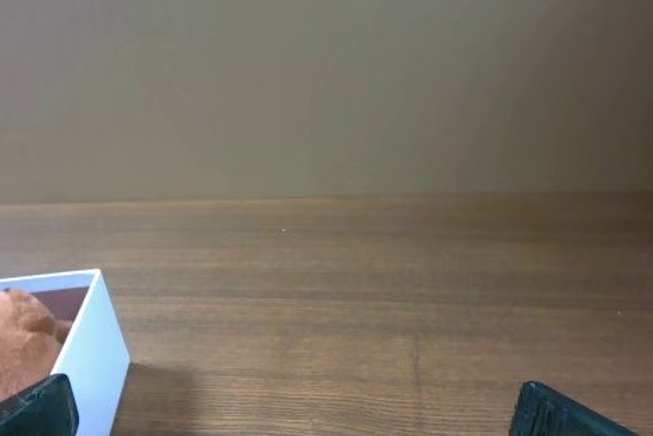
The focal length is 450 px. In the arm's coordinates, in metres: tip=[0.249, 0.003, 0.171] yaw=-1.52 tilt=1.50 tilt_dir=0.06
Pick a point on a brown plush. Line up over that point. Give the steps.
Brown plush: at (6, 333)
Going straight down, the gripper lands: below the image
Error right in the image ≈ -0.175 m
Error up in the image ≈ 0.127 m
Image right, in the arm's axes = (cos(yaw), sin(yaw)) = (cos(-1.52), sin(-1.52)) = (0.051, -0.999)
Image up, in the arm's axes = (-sin(yaw), cos(yaw)) = (0.999, 0.051)
Move = error right * image right + error up * image up = -0.175 * (0.051, -0.999) + 0.127 * (0.999, 0.051) = (0.118, 0.181) m
Target = tip + move = (0.249, 0.003) + (0.118, 0.181) = (0.367, 0.184) m
Distance to move = sqrt(0.118^2 + 0.181^2) = 0.216 m
Lined up before moving (within 0.02 m)? 0.216 >= 0.02, so no
